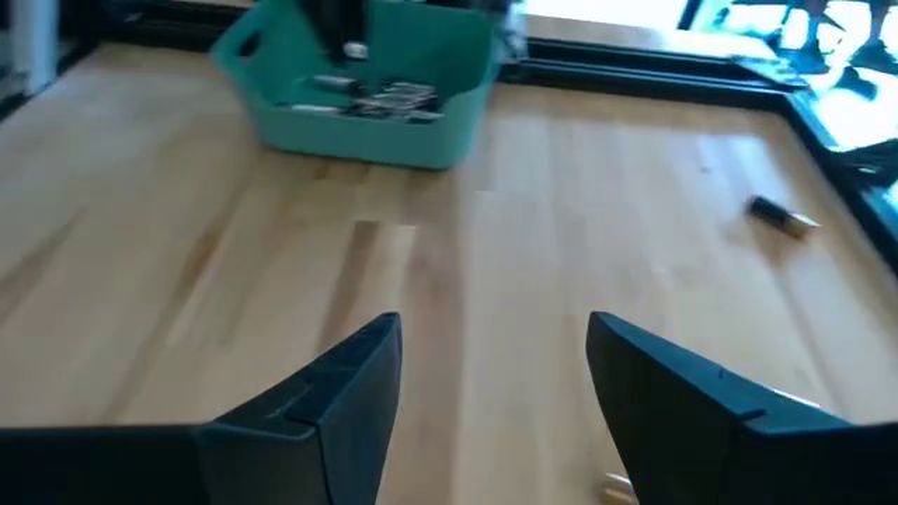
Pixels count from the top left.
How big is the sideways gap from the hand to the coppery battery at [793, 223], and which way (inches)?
right 10.0 in
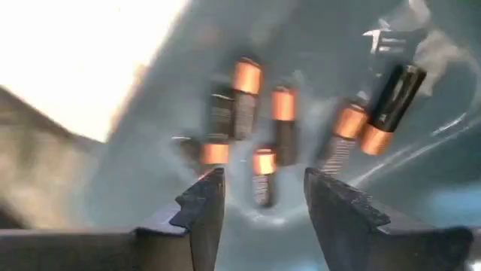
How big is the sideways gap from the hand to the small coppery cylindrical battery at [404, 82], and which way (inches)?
right 2.6 in
